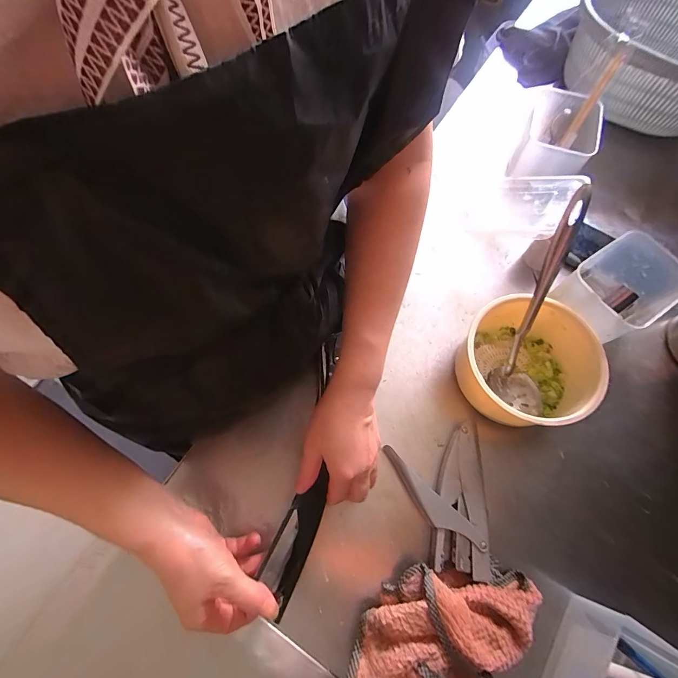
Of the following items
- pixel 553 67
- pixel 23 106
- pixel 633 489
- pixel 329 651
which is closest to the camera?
pixel 23 106

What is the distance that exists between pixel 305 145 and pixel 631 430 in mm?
467

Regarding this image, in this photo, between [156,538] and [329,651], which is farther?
[329,651]

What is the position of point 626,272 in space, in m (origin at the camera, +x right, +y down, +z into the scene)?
(0.366, -0.085, 0.441)

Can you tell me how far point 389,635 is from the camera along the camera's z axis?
30.0 centimetres

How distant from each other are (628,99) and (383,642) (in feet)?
2.615

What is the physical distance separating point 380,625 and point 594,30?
823 millimetres

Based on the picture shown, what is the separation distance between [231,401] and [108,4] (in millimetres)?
296

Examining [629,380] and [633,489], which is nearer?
[633,489]

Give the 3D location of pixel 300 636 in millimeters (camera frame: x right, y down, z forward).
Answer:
(-37, 287, 334)

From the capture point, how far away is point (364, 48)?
13.7cm

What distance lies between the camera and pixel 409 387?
0.427 metres

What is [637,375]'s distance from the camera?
0.427 m

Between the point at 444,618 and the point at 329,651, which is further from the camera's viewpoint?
the point at 329,651

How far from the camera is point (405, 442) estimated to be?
40.0 cm

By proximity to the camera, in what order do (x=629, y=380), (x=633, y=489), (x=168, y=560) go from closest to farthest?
(x=168, y=560) < (x=633, y=489) < (x=629, y=380)

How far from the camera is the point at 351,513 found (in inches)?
14.63

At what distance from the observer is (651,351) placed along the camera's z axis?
44.4 centimetres

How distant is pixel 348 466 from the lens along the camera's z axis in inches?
12.30

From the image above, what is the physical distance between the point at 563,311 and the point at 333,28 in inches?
15.08

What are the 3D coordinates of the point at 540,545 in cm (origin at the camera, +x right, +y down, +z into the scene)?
(21.4, 21.9, 36.8)

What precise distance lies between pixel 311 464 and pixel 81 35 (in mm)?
315

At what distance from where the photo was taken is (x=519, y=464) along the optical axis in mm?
390
